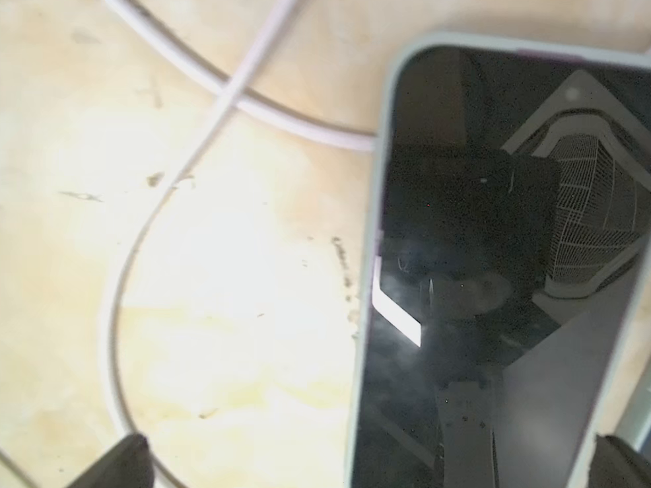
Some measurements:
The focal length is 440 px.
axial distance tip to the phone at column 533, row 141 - 0.047 m
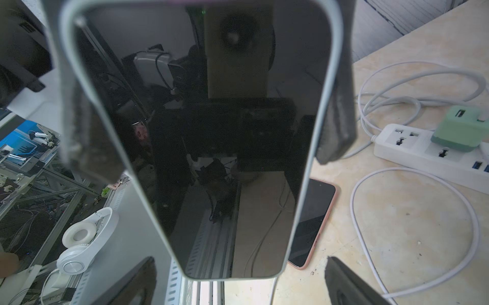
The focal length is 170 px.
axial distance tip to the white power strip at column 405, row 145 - 0.186 m
